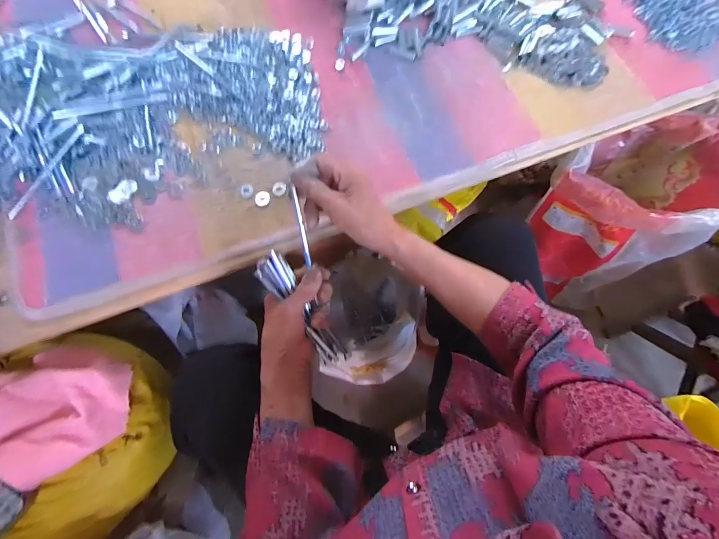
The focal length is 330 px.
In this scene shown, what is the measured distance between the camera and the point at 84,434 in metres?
0.394

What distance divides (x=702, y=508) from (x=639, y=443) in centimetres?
5.4

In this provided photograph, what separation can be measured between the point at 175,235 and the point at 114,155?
151 millimetres

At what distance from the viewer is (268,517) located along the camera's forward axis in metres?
0.336

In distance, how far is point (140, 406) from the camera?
44.0 centimetres

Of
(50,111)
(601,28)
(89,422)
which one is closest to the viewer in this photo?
(89,422)

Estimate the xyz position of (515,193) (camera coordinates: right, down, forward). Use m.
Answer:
(0.432, -0.209, 0.916)

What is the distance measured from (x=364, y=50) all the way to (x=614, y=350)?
3.190ft

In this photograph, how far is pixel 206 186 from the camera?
445 mm

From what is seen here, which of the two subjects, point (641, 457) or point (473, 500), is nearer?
point (641, 457)

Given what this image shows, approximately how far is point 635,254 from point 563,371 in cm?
58.4

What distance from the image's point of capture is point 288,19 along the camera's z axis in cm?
55.4

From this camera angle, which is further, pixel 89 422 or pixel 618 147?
pixel 618 147

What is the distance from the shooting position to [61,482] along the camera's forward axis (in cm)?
38.2

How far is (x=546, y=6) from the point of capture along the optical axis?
56.0 centimetres

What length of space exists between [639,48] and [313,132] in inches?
22.09

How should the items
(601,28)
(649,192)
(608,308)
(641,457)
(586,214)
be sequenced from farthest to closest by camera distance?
(608,308)
(649,192)
(586,214)
(601,28)
(641,457)

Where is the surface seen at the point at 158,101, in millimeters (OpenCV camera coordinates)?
(-292, -244, 482)

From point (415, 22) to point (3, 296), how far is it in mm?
691

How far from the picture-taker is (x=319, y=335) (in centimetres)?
40.9

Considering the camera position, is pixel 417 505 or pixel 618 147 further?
pixel 618 147

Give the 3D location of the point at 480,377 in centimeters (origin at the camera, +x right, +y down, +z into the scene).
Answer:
(17.1, 15.2, 46.7)

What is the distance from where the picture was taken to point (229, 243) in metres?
0.419
